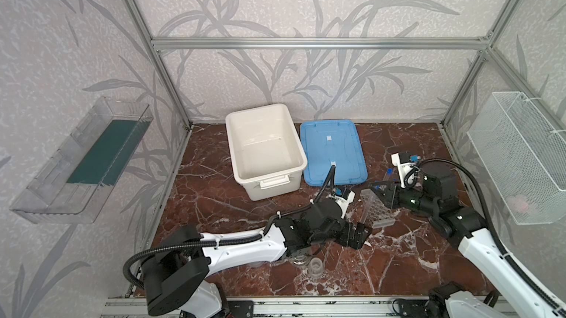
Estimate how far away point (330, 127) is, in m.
1.221
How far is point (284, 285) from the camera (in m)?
0.808
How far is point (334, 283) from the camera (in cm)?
81.0
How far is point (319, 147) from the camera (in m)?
1.138
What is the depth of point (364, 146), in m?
1.144
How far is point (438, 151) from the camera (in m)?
1.141
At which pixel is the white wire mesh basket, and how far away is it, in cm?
(537, 173), 64.5 cm
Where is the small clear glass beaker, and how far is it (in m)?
(316, 271), 0.824 m
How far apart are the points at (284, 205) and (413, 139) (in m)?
0.633
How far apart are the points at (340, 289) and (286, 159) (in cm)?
50.6
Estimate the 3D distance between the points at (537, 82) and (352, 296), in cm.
83.1
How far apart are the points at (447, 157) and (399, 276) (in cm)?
55.7
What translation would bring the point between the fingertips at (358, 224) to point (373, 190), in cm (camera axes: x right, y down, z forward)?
3.7, -10.4, -2.8
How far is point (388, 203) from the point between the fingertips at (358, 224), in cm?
14.4
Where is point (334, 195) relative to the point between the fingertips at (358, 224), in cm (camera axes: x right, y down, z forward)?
-7.8, -10.0, -7.9
